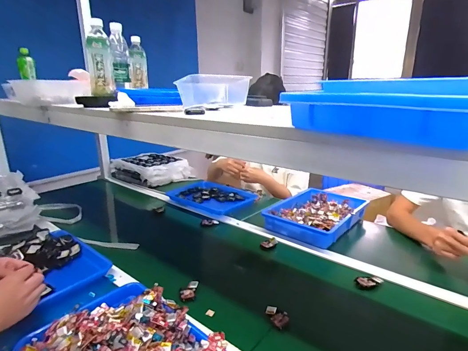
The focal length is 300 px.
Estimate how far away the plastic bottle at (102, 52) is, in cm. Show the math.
Edge pixels: (94, 17), (103, 96)
Physical size ≈ 21.6 cm
Size in the image = √((103 − 94)² + (96 − 17)²) = 80 px
Depth = focal length × physical size ÷ size in the image = 300 × 21.6 ÷ 80 = 81.0 cm
